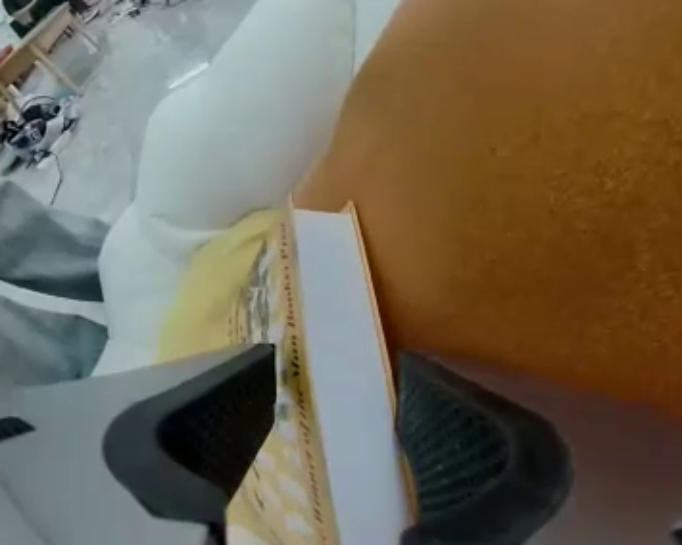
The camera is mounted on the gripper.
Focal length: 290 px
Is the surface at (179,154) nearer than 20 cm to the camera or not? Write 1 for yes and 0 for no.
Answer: 0
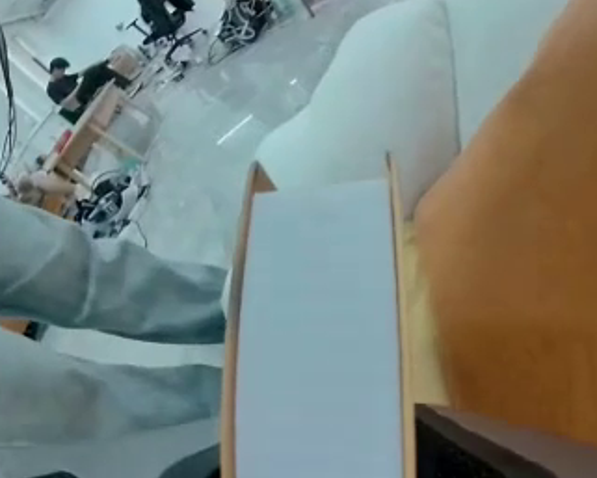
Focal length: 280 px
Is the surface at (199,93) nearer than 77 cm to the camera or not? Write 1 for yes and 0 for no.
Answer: 0
